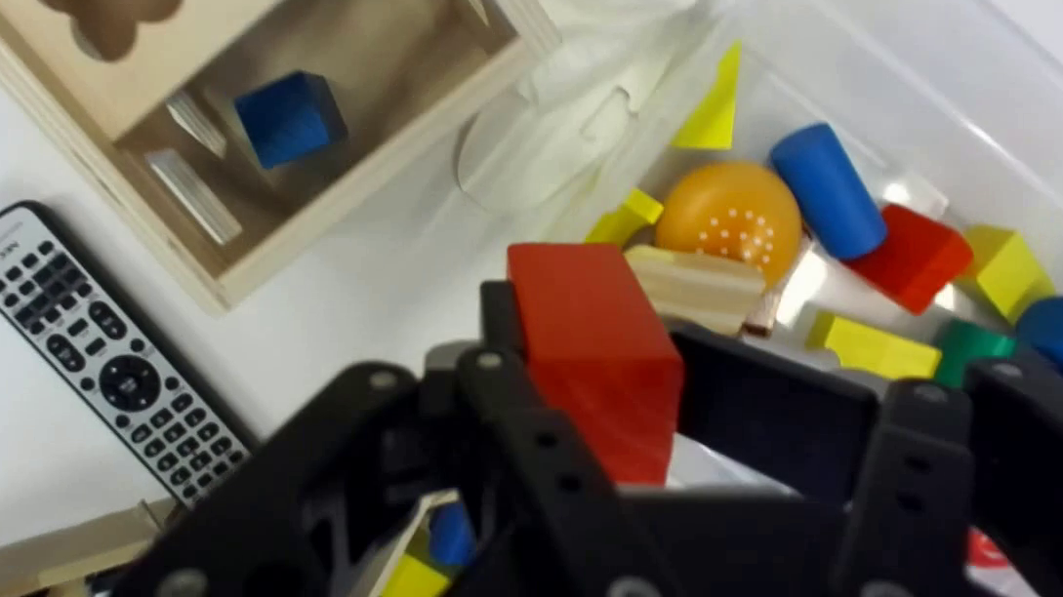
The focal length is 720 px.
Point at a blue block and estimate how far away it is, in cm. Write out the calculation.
Location: (284, 124)
Opposite edges: (274, 81), (308, 156)
Span in the image = √((308 − 274)² + (156 − 81)²) = 82 px
Real span ≈ 3.1 cm
Distance from the camera = focal length × real span ÷ span in the image = 720 × 3.1 ÷ 82 = 27.2 cm
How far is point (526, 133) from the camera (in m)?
0.335
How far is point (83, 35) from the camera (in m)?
0.219
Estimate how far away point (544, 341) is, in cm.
13.9
